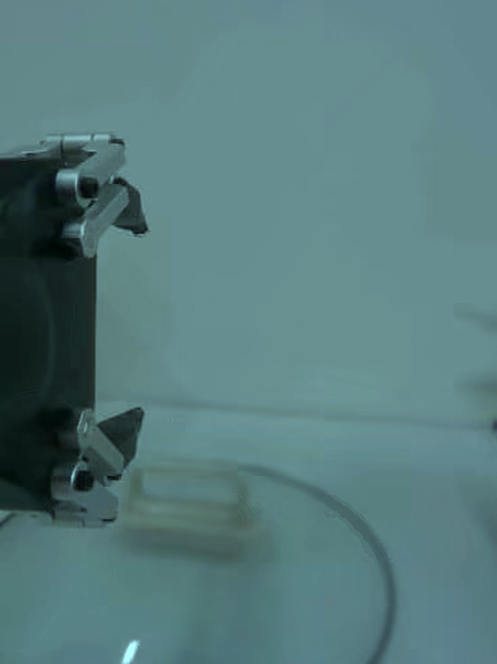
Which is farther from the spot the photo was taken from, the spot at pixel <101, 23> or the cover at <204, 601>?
spot at pixel <101, 23>
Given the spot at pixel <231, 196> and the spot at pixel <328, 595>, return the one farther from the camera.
spot at pixel <231, 196>
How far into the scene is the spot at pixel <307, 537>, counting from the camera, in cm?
36
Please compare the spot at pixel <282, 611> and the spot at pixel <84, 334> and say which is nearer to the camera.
spot at pixel <84, 334>
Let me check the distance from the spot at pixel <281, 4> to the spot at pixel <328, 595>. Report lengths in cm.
69
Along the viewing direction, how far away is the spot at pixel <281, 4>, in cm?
58
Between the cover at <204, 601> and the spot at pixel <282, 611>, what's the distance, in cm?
5
